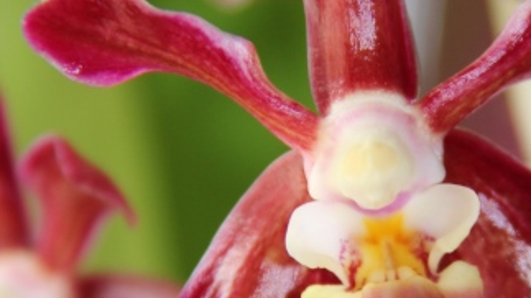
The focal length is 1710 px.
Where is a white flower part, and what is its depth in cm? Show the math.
Location: (382, 236)
Endpoints: (286, 249), (475, 221)
Apparent size = √((475 - 286)² + (249 - 221)²) = 191 px
Actual size ≈ 1.2 cm
Depth = focal length · actual size / apparent size = 1710 · 1.2 / 191 = 10.7 cm
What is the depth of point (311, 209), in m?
0.110
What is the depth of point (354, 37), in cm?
11.0
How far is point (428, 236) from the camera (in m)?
0.110
